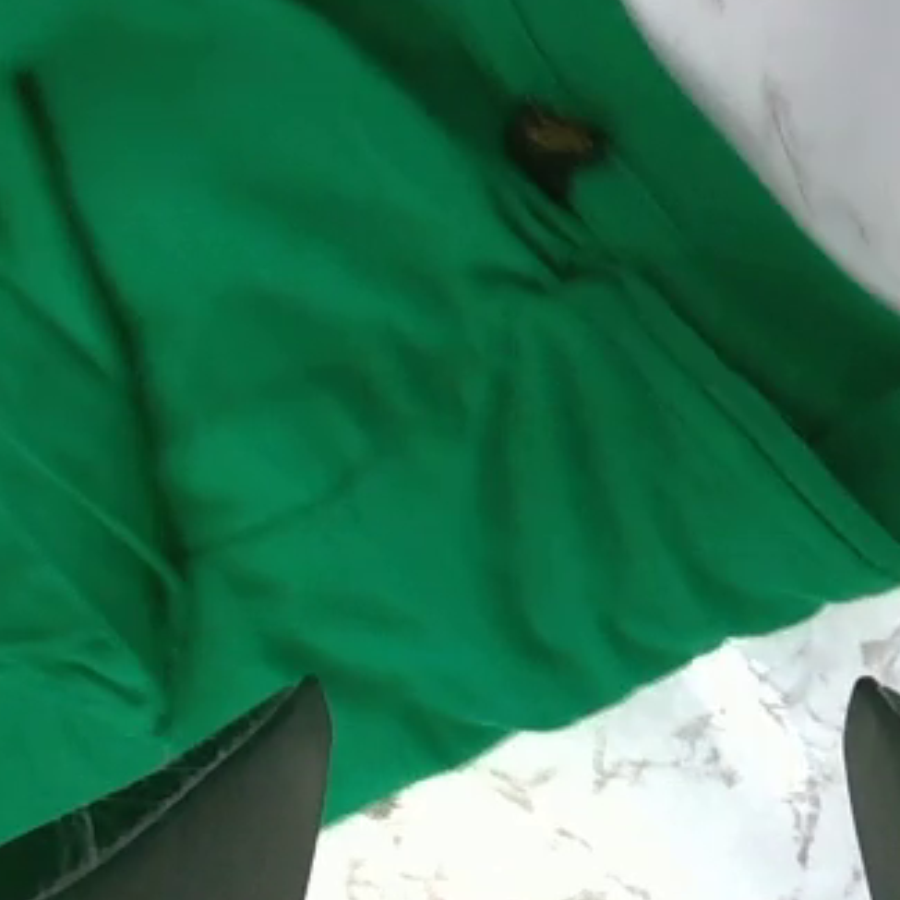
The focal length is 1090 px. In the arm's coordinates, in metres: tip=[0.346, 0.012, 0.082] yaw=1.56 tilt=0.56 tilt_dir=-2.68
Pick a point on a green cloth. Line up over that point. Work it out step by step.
Green cloth: pixel (175, 372)
Going straight down, the gripper lands at: (654, 596)
Offset right in the image ≈ -0.102 m
Offset up in the image ≈ 0.032 m
Image right, in the arm's axes = (cos(yaw), sin(yaw)) = (cos(1.56), sin(1.56)) = (0.011, 1.000)
Image up, in the arm's axes = (-sin(yaw), cos(yaw)) = (-1.000, 0.011)
Move = offset right × image right + offset up × image up = -0.102 × (0.011, 1.000) + 0.032 × (-1.000, 0.011) = (-0.033, -0.102) m
Target = tip + move = (0.346, 0.012) + (-0.033, -0.102) = (0.313, -0.090) m
Length of the move = √((-0.033)² + (-0.102)²) = 0.107 m
Lined up before the move (within 0.02 m)? 0.107 ≥ 0.02, so no
